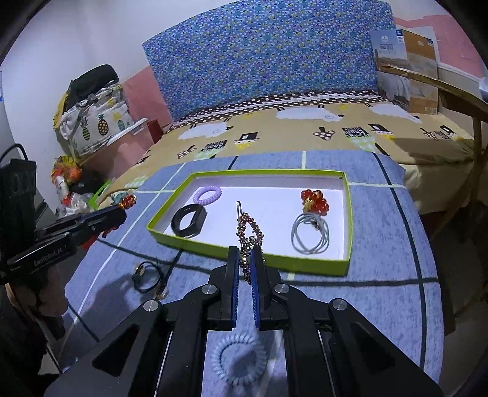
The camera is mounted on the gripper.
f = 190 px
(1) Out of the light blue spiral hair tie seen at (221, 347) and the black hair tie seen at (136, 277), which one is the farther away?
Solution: black hair tie
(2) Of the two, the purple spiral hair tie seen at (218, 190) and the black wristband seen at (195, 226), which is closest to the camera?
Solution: black wristband
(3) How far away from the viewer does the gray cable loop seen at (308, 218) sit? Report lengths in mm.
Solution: 229
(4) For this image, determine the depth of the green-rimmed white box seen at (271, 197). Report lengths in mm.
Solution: 292
